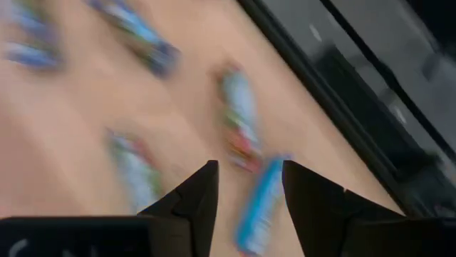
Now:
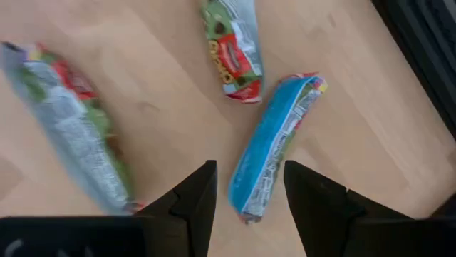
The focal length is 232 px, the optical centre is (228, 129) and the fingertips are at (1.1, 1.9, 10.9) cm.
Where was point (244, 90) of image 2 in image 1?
[245, 161]
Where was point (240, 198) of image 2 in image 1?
[241, 238]
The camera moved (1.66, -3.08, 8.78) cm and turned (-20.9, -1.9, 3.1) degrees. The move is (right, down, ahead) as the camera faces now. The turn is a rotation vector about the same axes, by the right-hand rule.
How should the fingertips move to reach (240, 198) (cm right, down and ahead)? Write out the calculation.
Match in image 1: (241, 238)
Lens distortion: small
Without the rotation = (241, 238) rotated by (20.9, 1.9, -3.1) degrees = (250, 146)
Disparity in y = 146 - 198 = -52 px
Pixels from centre = 146 - 129 = 17 px
Depth = (focal length * move down - pixels from centre * move ahead) / disparity = (232 * (-3.08) - 17 * 8.78) / (-52) = (-714.56 - 149.26) / (-52) = -863.82 / (-52) = 16.6 cm
Right of the camera = (x - centre x) * depth / focal length = (240 - 228) * 16.6 / 232 = 0.9 cm
Down from the camera = (y - centre y) * depth / focal length = (198 - 129) * 16.6 / 232 = 4.9 cm
Offset = (right, down, depth) - fingertips = (0.9, 4.9, 16.6) - (1.1, 1.9, 10.9) = (-0.2, 3.0, 5.7) cm
If I closed now, would that point be between the fingertips? no
